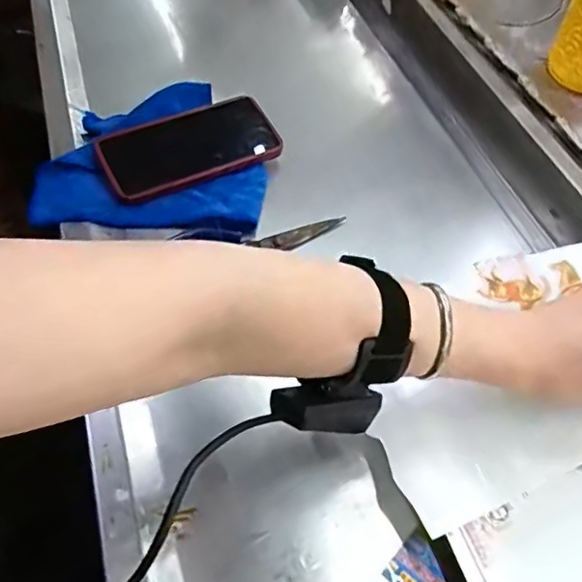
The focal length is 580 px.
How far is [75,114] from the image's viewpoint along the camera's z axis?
591 millimetres

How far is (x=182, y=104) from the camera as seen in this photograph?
0.581 meters

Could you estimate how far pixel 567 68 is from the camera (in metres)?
0.661

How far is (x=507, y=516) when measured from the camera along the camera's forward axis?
390mm

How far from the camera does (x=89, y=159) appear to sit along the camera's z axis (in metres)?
0.543

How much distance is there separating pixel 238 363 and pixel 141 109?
1.245ft

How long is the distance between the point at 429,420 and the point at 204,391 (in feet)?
0.540

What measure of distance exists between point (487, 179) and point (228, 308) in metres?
0.468

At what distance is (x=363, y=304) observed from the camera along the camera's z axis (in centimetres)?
30.6

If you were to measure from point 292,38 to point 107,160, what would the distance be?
0.615 m

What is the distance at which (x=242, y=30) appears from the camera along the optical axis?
1.052 metres

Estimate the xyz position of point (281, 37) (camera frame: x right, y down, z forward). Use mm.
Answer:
(-17, -456, 1042)

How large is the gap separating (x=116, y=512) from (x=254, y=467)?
10.1cm

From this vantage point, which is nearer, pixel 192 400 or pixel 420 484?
pixel 420 484

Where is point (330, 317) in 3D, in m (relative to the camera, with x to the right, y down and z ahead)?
(0.020, 0.013, 0.292)

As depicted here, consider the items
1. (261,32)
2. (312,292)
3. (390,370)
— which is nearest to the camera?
(312,292)

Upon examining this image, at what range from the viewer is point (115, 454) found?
0.383 m

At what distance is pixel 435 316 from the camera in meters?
0.341

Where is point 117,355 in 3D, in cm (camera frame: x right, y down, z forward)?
(-6.6, 2.4, 22.1)

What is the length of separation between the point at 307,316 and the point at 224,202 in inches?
11.55

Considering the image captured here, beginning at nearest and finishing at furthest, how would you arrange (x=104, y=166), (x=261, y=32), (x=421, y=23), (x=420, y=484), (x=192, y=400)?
(x=420, y=484), (x=192, y=400), (x=104, y=166), (x=421, y=23), (x=261, y=32)

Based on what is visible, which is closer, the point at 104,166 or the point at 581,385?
the point at 581,385
